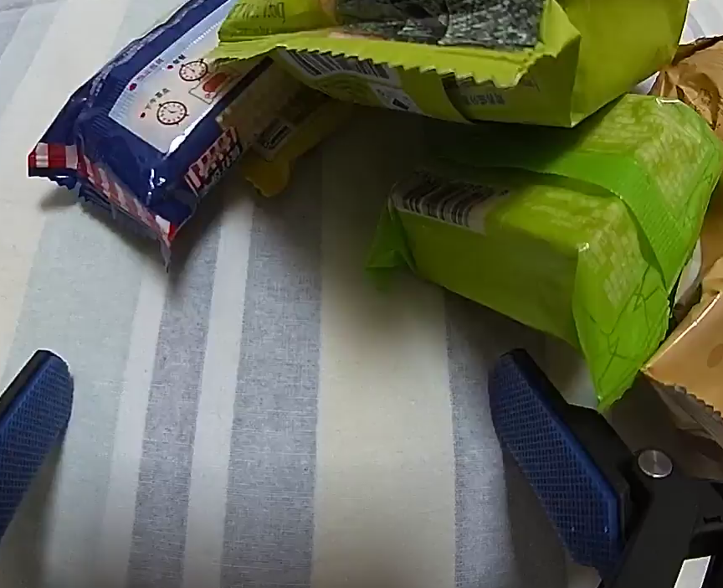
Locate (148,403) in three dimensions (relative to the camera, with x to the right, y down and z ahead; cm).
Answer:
(-4.6, 2.6, 10.6)

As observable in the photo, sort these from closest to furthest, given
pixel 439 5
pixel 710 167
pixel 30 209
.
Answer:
pixel 439 5 → pixel 710 167 → pixel 30 209

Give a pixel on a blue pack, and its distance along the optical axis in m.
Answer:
(148, 115), 0.106 m

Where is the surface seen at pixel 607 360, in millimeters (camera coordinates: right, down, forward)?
(42, 12, 81)

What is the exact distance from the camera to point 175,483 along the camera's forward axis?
0.330ft

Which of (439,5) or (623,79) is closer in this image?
(439,5)

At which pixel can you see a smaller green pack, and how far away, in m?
(558,233), 0.084 m

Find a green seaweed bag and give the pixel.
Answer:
(458, 31)

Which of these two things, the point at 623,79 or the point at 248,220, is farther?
the point at 248,220

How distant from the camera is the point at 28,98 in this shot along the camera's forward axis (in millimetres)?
136

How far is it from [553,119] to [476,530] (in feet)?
0.28

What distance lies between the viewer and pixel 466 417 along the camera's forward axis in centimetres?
11.3

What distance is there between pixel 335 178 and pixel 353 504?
0.08 m

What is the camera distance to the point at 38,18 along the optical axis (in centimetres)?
15.5

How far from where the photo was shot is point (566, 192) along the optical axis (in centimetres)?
8.9

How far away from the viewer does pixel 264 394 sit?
111 millimetres

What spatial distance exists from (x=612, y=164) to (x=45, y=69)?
0.578ft

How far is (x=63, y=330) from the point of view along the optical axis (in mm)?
109

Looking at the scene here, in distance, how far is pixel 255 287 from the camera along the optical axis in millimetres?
120

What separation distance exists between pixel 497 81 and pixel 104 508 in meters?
0.11
